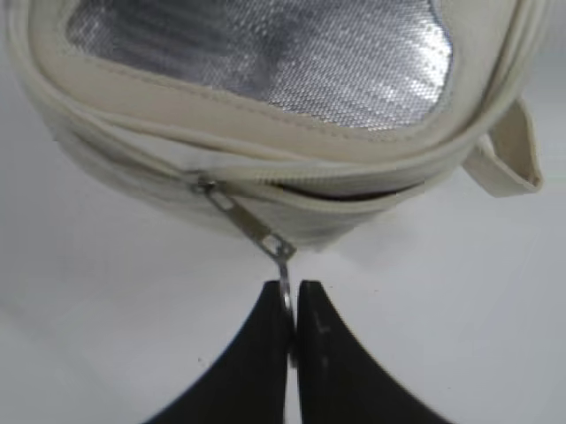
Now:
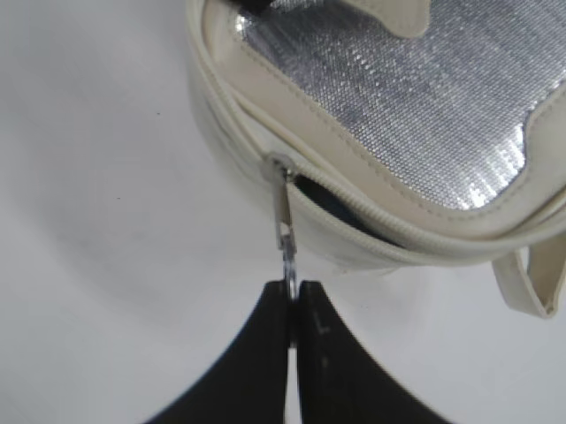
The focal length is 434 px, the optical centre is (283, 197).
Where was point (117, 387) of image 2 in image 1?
out of view
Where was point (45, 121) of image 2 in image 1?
out of view
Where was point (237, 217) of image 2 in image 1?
[155, 232]
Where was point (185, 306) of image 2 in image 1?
[117, 340]
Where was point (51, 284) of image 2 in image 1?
out of view
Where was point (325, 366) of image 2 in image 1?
on the gripper
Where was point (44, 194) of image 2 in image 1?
out of view
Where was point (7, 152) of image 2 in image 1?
out of view
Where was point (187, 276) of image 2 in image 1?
[112, 308]
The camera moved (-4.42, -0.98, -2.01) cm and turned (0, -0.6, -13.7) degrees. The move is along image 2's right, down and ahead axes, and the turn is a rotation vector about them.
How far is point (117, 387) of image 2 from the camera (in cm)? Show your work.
In image 1: out of view, so can't triangulate
Depth by eye ~ 24.1 cm
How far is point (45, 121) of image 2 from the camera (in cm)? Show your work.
In image 1: out of view, so can't triangulate
Depth by eye ~ 27.3 cm
